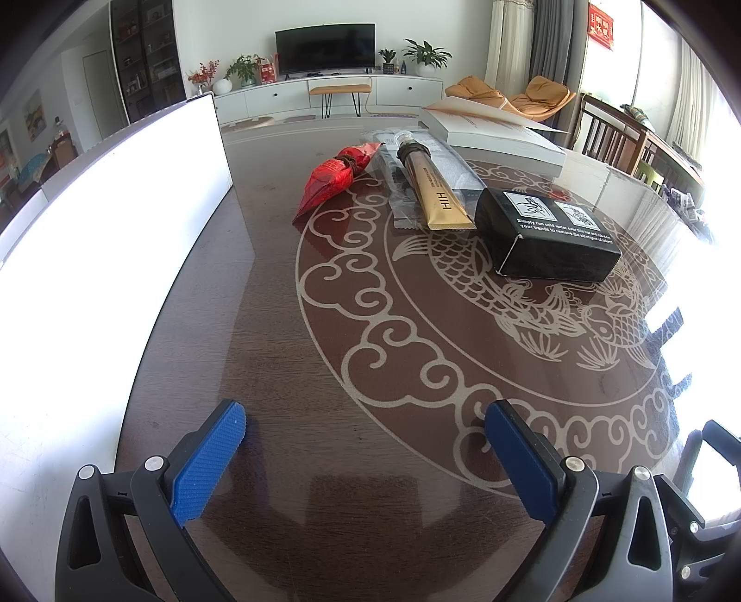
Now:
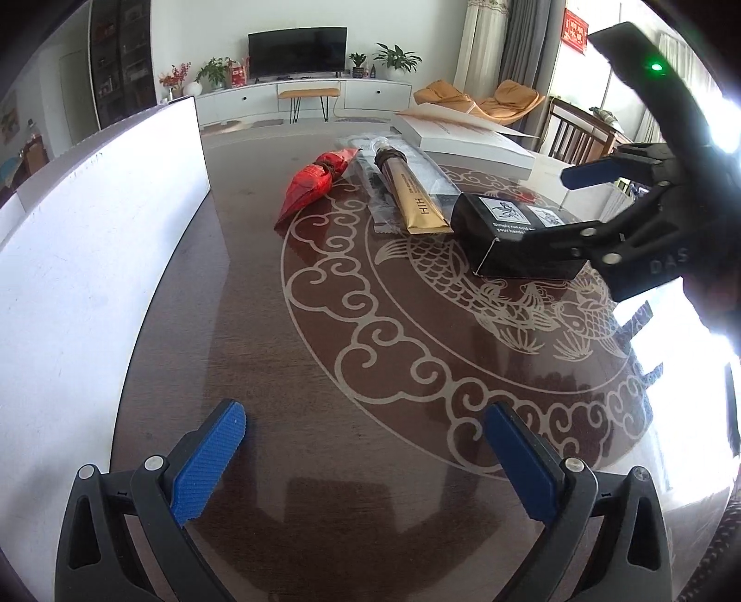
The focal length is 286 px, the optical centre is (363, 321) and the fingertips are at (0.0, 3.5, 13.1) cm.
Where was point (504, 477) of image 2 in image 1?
[511, 489]
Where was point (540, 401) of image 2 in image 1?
[558, 413]
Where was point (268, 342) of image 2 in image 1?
[277, 339]
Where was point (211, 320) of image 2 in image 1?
[224, 314]
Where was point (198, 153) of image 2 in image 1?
[218, 149]
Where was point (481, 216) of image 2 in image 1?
[505, 212]
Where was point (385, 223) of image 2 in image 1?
[405, 218]
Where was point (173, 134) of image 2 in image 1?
[192, 131]
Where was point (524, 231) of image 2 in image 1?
[549, 228]
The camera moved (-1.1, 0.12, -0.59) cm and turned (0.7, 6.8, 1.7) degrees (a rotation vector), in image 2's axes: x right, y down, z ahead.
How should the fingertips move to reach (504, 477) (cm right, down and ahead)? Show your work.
In image 1: (511, 489)
Lens distortion: too large to triangulate
Depth ≈ 10.4 cm
Right of the camera ≈ 6.4 cm
Down from the camera ≈ 7.1 cm
From the fingertips = (right, down, depth) - fingertips = (6.4, 7.1, 10.4) - (0.0, 3.5, 13.1) = (6.4, 3.6, -2.7) cm
If I closed now, would that point be between the fingertips? no
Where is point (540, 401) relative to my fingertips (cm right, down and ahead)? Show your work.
In image 1: (558, 413)
Lens distortion: too large to triangulate
Depth ≈ 12.7 cm
Right of the camera ≈ 9.4 cm
Down from the camera ≈ 4.3 cm
From the fingertips = (right, down, depth) - fingertips = (9.4, 4.3, 12.7) - (0.0, 3.5, 13.1) = (9.4, 0.8, -0.4) cm
If I closed now, would that point be between the fingertips? no
